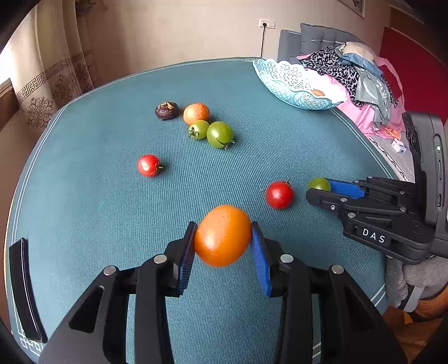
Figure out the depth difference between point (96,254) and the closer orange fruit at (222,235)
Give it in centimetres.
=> 3.9 cm
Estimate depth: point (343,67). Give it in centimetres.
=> 85.1 cm
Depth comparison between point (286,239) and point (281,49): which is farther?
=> point (281,49)
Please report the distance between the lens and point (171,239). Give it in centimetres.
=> 15.5 cm
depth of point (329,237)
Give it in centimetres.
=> 15.7 cm
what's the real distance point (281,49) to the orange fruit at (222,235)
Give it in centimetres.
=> 187.9 cm
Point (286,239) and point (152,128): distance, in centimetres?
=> 24.5 cm
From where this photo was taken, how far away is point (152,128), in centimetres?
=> 24.9 cm
